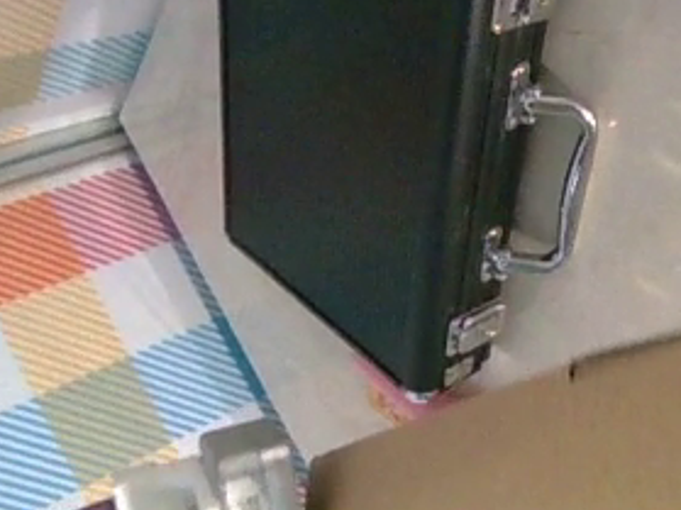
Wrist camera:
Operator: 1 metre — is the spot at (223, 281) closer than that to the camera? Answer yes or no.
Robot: yes
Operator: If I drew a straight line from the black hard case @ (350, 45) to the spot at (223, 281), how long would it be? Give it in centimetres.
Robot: 42.2
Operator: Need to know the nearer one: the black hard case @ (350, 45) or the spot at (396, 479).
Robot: spot at (396, 479)
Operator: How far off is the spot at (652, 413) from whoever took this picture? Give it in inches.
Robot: 5.3
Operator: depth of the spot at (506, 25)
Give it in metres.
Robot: 0.419
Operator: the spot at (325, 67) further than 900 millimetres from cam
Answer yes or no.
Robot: no
